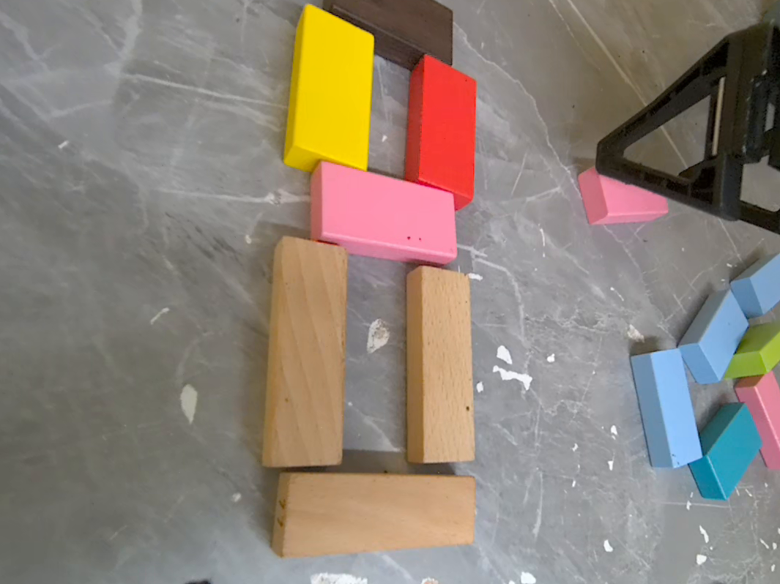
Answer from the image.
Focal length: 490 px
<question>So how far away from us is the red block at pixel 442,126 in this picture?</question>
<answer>~8.7 inches</answer>
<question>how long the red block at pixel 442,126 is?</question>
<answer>~2.3 inches</answer>
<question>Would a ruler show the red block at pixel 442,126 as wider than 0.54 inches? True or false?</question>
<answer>true</answer>
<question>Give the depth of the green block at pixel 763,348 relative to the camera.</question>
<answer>~12.3 inches</answer>
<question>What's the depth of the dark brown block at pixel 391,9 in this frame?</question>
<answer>~8.6 inches</answer>
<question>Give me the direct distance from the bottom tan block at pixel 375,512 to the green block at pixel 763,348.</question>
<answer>~10.6 inches</answer>
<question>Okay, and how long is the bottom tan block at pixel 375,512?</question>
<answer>~2.9 inches</answer>
